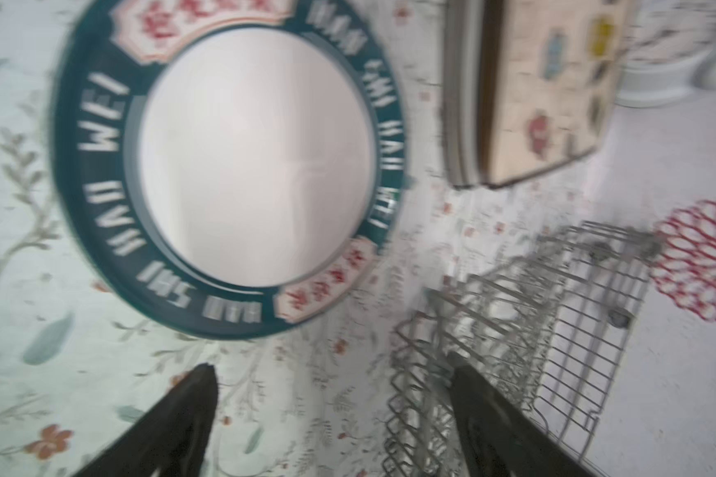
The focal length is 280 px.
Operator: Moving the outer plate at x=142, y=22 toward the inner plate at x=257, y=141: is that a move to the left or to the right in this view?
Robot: right
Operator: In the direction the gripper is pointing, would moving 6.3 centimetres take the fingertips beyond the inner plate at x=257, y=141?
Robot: no
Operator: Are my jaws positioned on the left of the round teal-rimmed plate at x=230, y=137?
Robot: no
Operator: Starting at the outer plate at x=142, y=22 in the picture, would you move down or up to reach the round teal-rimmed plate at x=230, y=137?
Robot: down
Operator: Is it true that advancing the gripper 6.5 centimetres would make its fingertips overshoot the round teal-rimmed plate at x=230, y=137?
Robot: no
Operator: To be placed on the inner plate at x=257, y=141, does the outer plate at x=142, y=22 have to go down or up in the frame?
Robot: down
